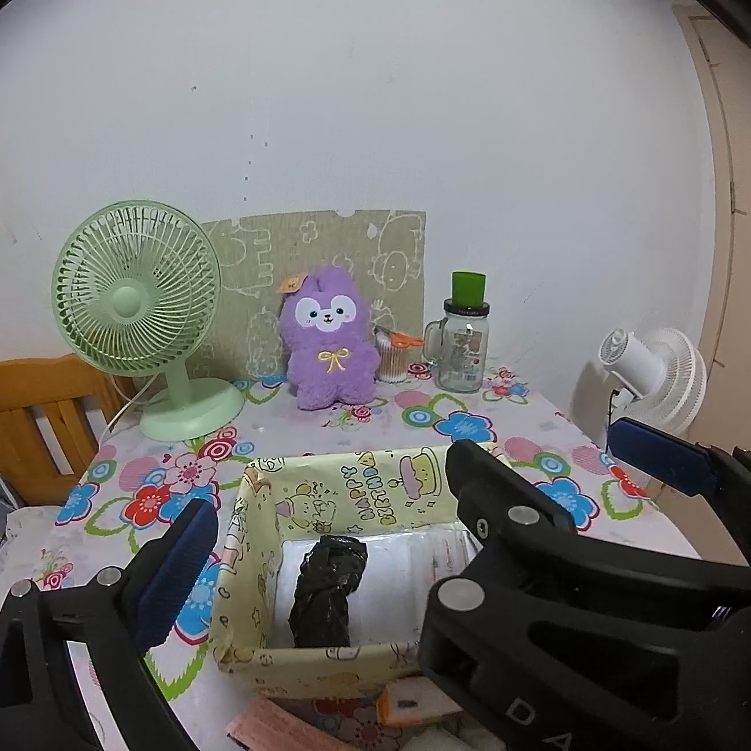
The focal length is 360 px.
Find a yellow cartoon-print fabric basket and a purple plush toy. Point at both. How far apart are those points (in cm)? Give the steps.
Yellow cartoon-print fabric basket: at (367, 491), depth ≈ 26.8 cm
Purple plush toy: at (322, 319), depth ≈ 50.5 cm
Offset across the image ≈ 19.8 cm
Depth offset = 50.5 - 26.8 = 23.7 cm
Total distance = √(offset across the image² + depth offset²) = √(19.8² + 23.7²) = 30.9 cm
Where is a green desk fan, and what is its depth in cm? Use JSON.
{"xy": [136, 285], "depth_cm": 31.3}
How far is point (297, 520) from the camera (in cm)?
27.8
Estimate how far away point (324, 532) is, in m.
0.284
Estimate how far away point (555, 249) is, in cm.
60.1
